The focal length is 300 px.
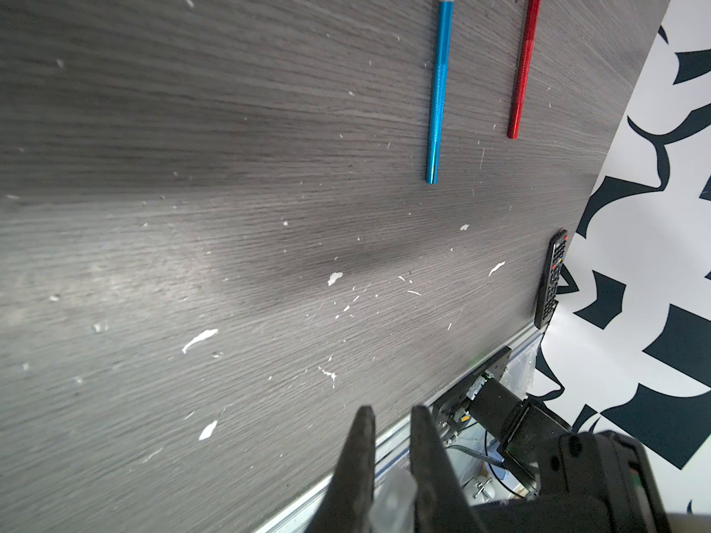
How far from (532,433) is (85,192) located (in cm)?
45.2

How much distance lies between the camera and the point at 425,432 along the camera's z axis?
0.262ft

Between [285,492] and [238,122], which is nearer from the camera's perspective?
[238,122]

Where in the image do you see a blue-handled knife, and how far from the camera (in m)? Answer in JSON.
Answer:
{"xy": [436, 91], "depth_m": 0.169}

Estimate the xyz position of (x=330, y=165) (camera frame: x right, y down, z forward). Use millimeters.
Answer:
(-12, -48, 152)

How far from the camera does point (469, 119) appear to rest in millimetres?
202

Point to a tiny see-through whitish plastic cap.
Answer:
(394, 490)

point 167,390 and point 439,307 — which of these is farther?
point 439,307

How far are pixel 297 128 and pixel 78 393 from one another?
13.1cm

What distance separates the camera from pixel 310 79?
0.13 m

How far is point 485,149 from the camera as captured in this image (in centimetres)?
22.8

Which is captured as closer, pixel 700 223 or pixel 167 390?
pixel 167 390

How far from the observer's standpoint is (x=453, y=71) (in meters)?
0.17

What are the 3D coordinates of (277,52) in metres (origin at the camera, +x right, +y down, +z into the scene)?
(-0.030, -0.079, 0.118)

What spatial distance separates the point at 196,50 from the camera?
0.10m

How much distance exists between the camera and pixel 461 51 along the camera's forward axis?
0.17 m

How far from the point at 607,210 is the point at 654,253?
0.10 meters

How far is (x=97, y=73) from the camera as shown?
0.10 metres

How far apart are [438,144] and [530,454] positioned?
1.204ft
